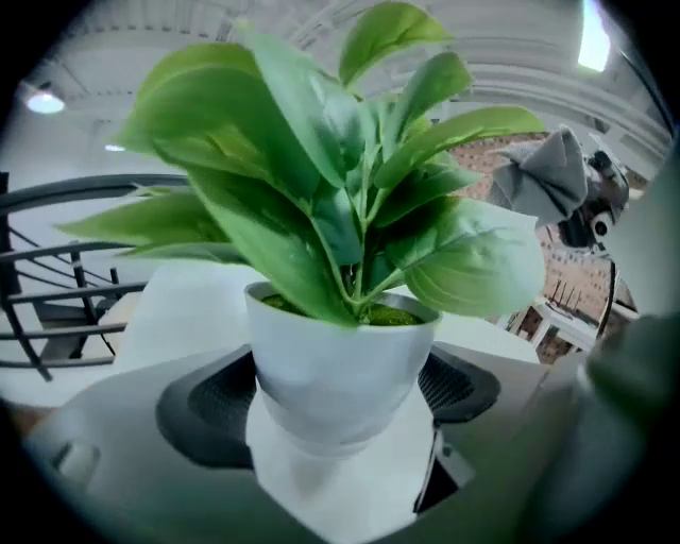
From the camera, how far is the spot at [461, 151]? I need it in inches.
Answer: I'd say 50.0 in.
